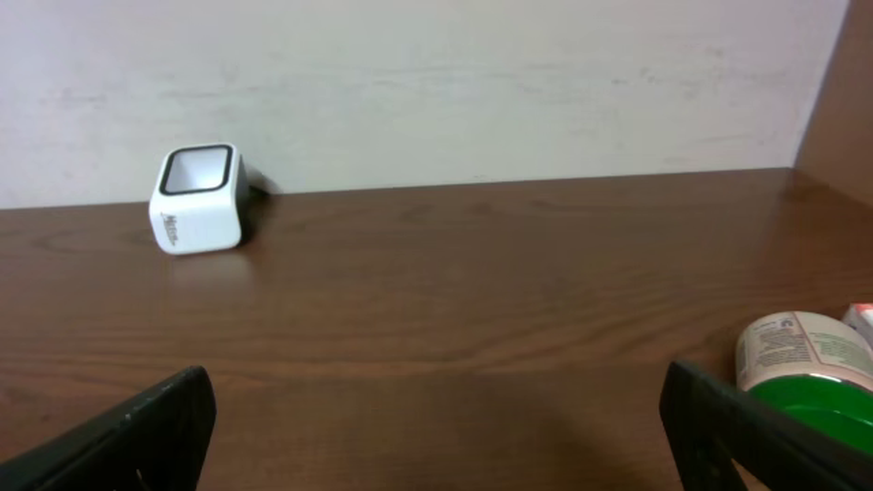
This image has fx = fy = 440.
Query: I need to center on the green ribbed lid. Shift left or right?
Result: right
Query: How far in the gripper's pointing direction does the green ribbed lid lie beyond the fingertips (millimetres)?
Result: 97 millimetres
